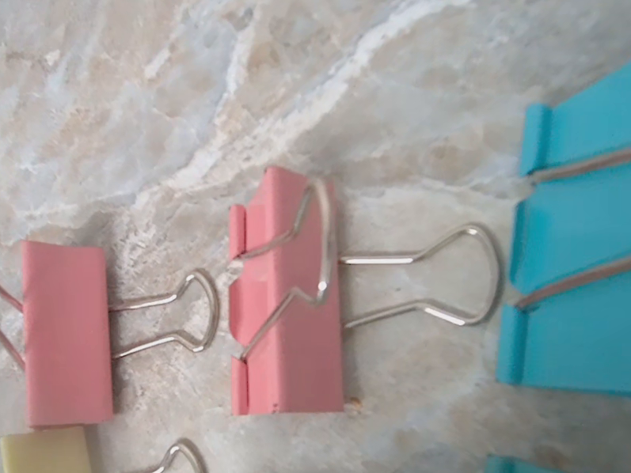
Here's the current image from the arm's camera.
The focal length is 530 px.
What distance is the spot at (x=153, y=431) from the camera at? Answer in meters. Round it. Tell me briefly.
Estimated at 0.14m.

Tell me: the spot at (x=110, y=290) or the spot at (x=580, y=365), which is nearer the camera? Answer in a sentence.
Pretty sure it's the spot at (x=580, y=365).

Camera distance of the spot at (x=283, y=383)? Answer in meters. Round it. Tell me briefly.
Roughly 0.11m from the viewpoint.

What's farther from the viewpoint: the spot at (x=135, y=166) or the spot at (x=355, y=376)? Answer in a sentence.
I'd go with the spot at (x=135, y=166).

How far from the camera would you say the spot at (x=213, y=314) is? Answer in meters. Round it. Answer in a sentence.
I'd estimate 0.14m.

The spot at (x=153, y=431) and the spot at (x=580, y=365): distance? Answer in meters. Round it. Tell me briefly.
roughly 0.10m

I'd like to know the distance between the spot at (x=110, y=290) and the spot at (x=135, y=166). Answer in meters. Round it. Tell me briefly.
Estimated: 0.04m.

